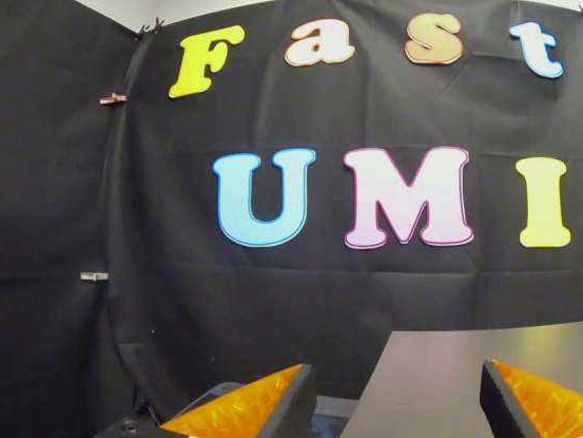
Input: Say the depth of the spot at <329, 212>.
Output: 50.2 centimeters
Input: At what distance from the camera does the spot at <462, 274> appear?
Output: 43.9 centimeters
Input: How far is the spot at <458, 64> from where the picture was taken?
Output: 45.5 centimeters
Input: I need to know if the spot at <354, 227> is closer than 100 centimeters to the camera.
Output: yes
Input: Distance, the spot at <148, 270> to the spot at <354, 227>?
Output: 39.9 centimeters
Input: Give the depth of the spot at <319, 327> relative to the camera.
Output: 49.7 centimeters
